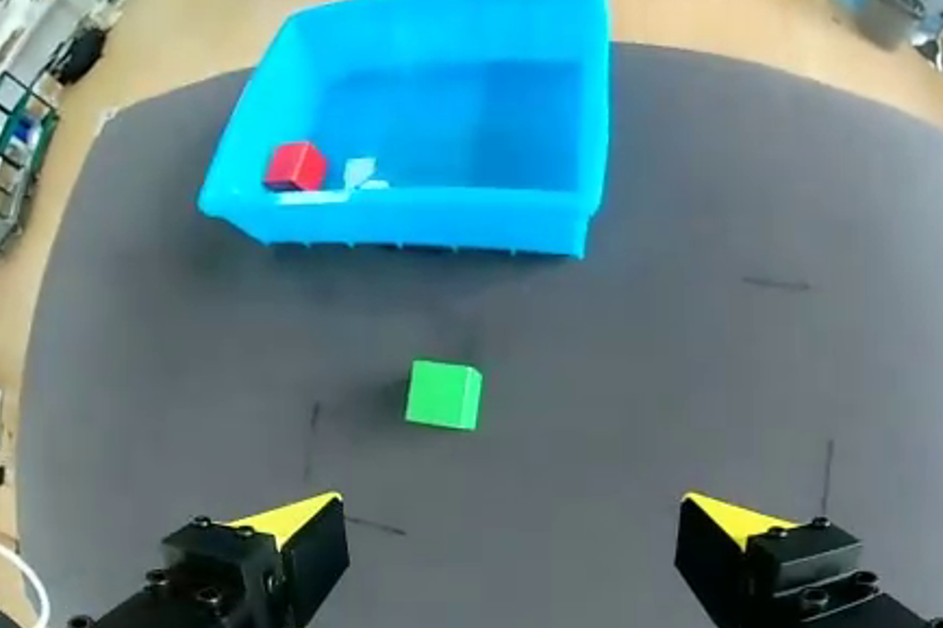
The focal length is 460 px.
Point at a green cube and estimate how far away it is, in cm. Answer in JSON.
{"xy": [446, 394], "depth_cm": 21.7}
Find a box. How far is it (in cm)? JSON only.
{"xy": [411, 227], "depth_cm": 23.1}
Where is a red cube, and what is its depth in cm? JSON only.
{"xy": [294, 164], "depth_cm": 25.2}
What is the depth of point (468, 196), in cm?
18.9
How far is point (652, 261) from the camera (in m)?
0.249
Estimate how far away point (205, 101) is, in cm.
32.2
